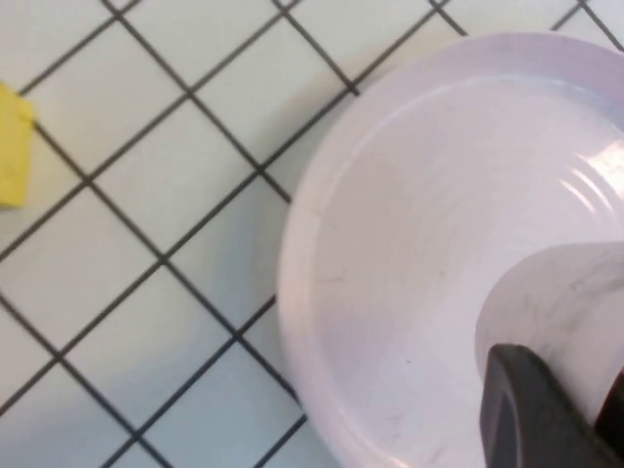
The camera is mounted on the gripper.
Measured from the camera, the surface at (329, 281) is 25 centimeters away.
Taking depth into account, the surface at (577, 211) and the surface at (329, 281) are 12 centimeters apart.
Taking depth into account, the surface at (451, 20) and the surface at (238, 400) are 20 centimeters apart.
